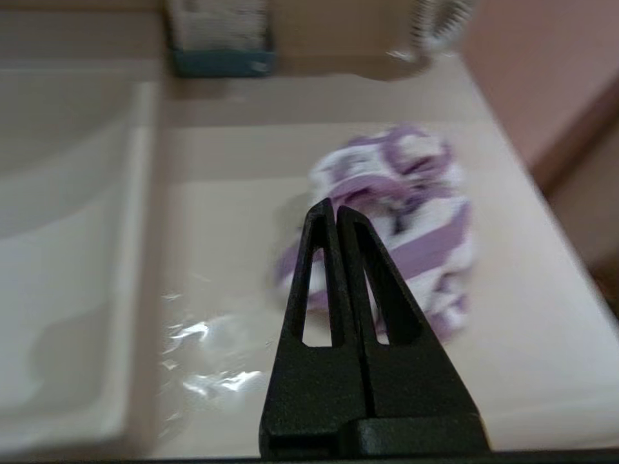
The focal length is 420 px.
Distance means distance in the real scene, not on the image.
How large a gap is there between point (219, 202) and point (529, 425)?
0.299 metres

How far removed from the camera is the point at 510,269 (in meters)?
0.353

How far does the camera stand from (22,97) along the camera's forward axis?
1.262ft

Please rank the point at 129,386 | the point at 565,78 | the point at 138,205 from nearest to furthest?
the point at 129,386, the point at 138,205, the point at 565,78

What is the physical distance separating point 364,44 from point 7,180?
1.366 ft

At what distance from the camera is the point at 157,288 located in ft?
1.031

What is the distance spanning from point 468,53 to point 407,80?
127mm

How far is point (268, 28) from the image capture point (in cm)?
44.1

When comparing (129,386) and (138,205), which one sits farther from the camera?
(138,205)

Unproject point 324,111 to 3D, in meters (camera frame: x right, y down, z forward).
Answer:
(0.016, -0.130, 0.446)

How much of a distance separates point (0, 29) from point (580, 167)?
929 millimetres

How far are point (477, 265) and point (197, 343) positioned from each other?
0.780 feet

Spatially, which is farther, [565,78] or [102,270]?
[565,78]

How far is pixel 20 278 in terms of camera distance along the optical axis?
36.5 centimetres

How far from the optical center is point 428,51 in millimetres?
494

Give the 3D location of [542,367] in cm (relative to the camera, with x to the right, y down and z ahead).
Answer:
(17.5, 10.1, 30.8)

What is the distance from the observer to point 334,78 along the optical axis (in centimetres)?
47.5

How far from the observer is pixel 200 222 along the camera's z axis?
36.5 centimetres

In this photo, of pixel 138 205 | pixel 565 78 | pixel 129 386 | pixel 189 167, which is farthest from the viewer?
pixel 565 78

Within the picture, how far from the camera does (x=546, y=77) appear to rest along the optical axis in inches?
23.90

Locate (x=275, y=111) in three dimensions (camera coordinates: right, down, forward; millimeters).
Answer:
(-37, -129, 442)

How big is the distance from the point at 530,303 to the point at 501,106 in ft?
1.333

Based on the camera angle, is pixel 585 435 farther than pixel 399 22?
No
